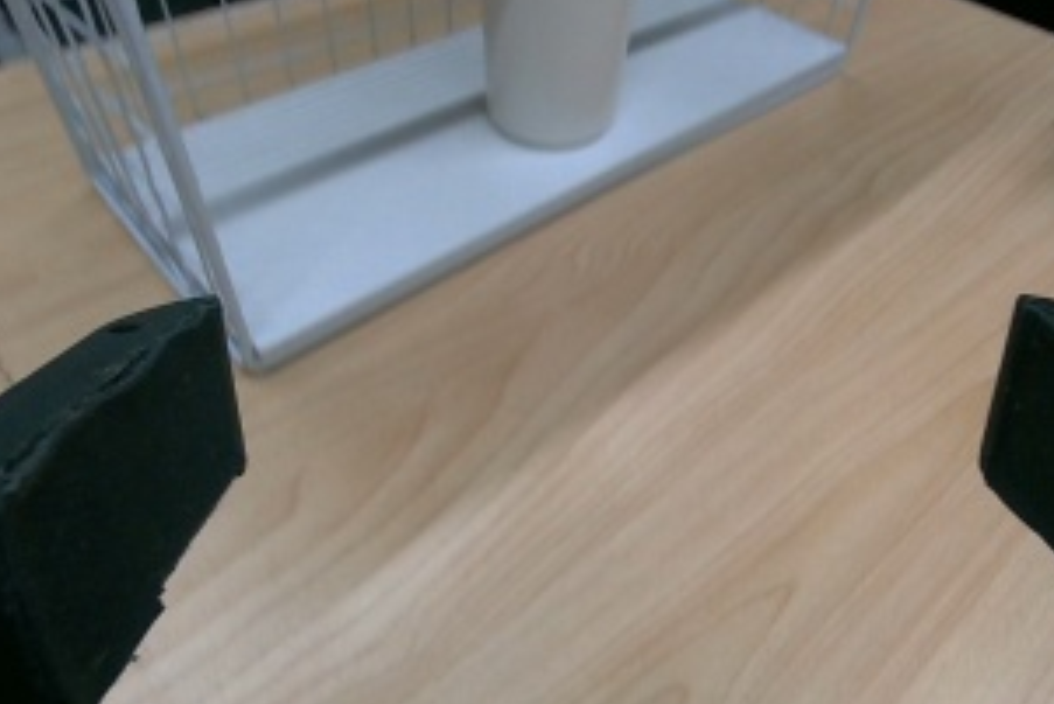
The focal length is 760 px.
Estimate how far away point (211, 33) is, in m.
0.46
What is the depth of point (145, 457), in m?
0.07
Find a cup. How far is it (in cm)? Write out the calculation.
Position in the image: (558, 26)
Opposite edges: (484, 35), (628, 35)
Size in the image = 628 - 484 = 144 px
Physical size ≈ 6.3 cm
Distance = focal length * physical size / size in the image = 760 * 6.3 / 144 = 33.2 cm
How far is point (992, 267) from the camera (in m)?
0.36
